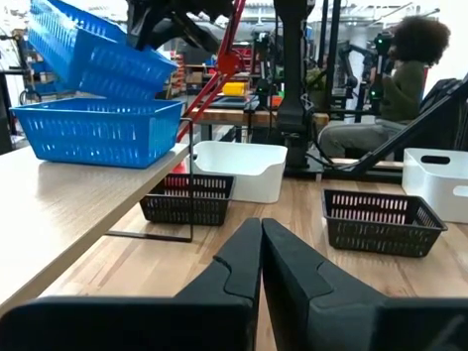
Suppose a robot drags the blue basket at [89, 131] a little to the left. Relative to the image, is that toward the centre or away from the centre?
away from the centre
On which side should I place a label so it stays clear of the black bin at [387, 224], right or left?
left
